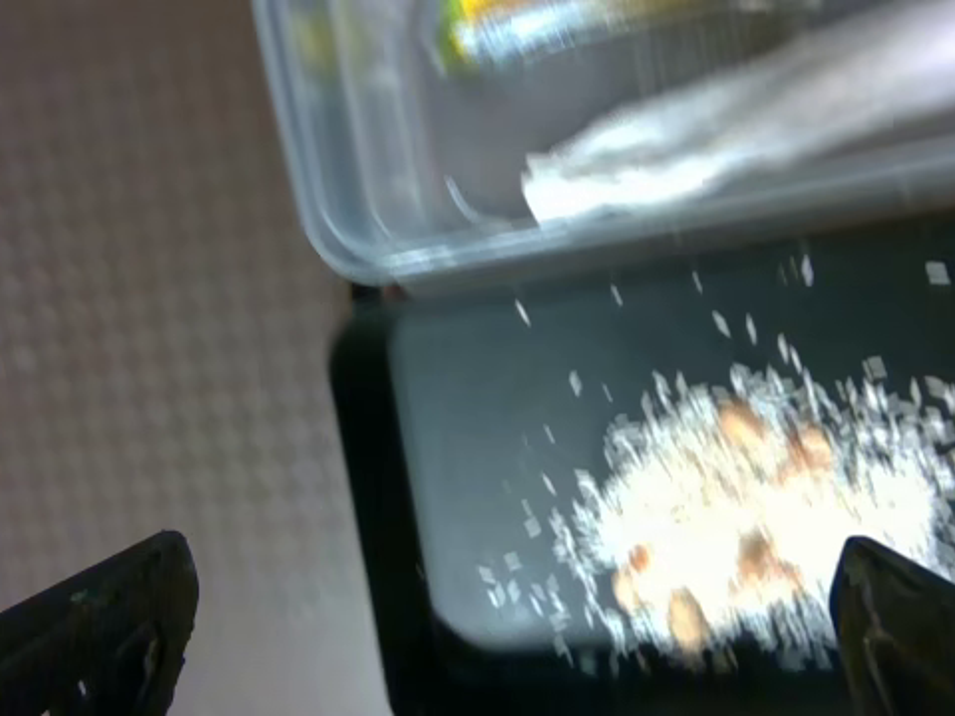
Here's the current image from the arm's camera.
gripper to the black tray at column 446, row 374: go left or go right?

left

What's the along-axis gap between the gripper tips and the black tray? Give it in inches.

7.1

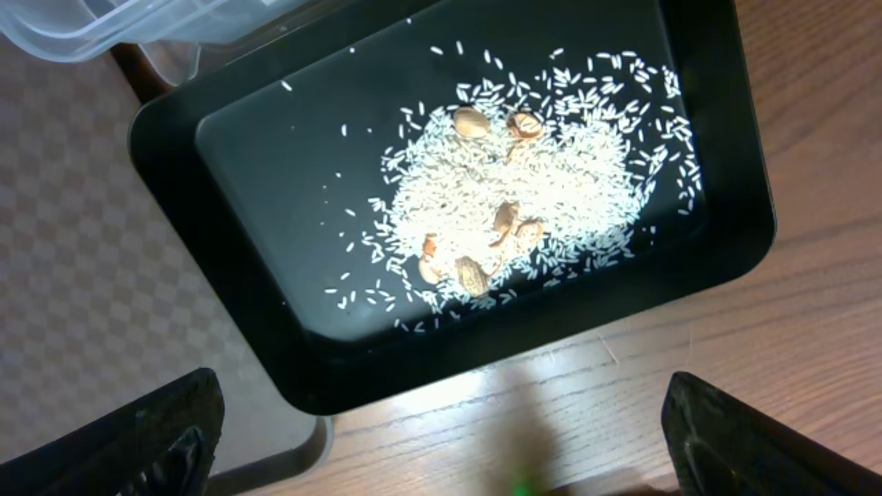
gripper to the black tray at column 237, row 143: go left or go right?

left

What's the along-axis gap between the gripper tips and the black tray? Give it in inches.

6.8

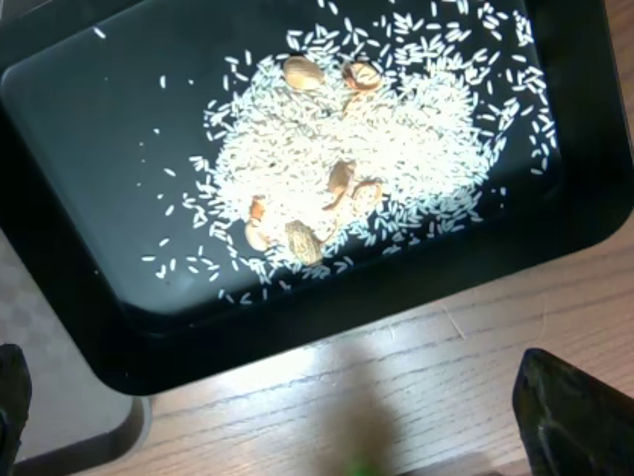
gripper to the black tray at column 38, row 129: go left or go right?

left

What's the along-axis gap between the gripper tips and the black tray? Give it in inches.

6.7

